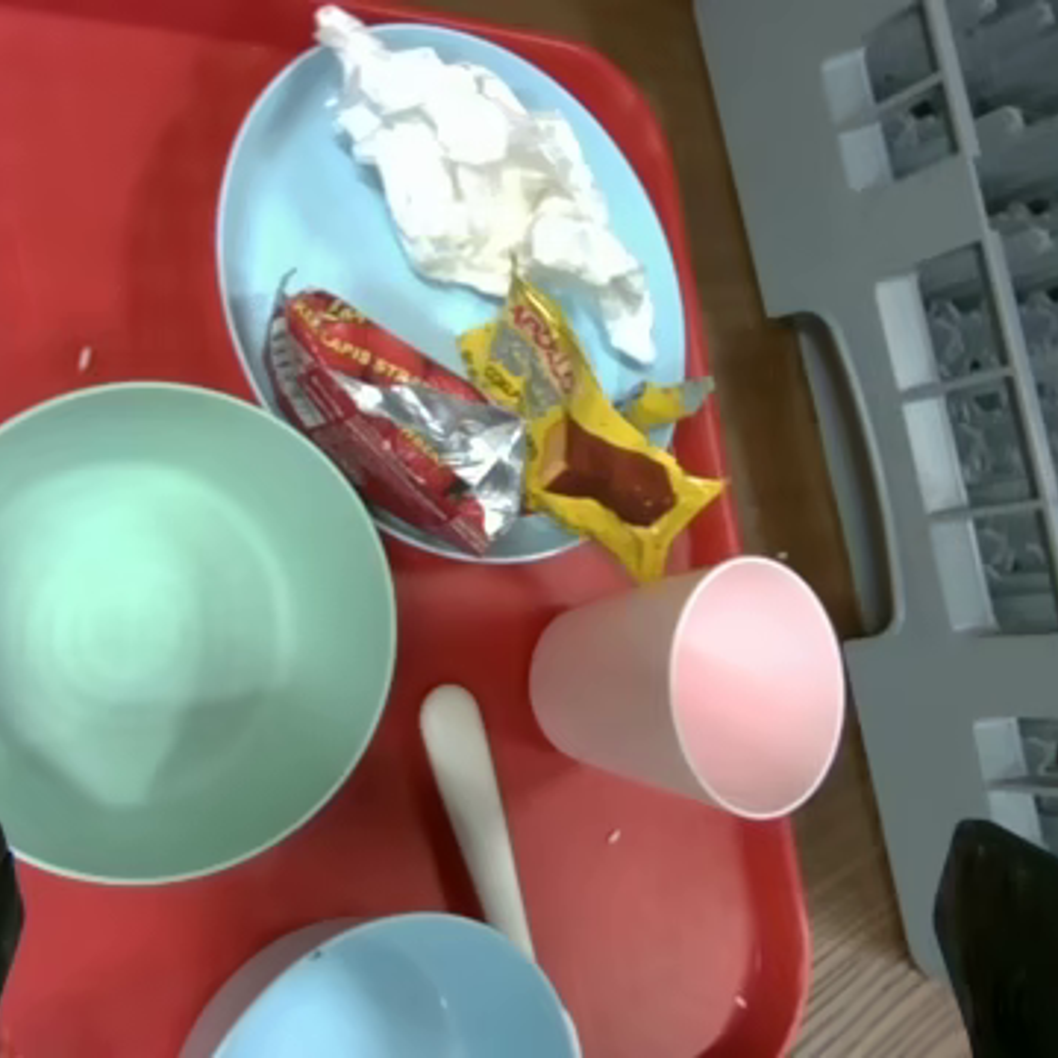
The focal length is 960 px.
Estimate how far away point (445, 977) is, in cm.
29.8
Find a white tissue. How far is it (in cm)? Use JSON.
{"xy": [495, 201], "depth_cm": 30.8}
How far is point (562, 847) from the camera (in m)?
0.338
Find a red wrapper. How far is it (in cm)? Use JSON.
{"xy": [389, 412], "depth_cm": 26.2}
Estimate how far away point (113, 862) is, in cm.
22.4
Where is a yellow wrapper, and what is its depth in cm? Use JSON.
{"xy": [606, 483], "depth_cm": 30.5}
